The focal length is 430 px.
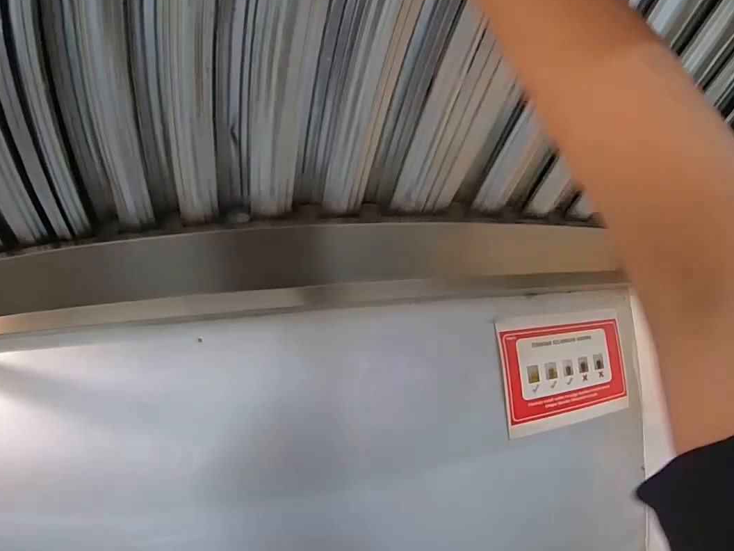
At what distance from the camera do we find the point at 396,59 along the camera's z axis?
41.3 centimetres

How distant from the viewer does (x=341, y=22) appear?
373mm

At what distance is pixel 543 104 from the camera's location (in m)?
0.163

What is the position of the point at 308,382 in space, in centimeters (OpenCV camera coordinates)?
(-9.3, 16.3, 64.6)

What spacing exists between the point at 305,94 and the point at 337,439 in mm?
510

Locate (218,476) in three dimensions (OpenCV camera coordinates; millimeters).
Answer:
(-261, 321, 626)

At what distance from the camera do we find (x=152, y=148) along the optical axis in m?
0.434

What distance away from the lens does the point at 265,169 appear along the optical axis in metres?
0.491

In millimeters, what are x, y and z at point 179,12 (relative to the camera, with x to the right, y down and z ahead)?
(-189, -248, 320)

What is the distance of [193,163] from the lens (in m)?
0.448

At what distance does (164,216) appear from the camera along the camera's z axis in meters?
0.506

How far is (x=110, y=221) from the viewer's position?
0.503 metres

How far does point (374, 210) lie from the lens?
61.9 cm
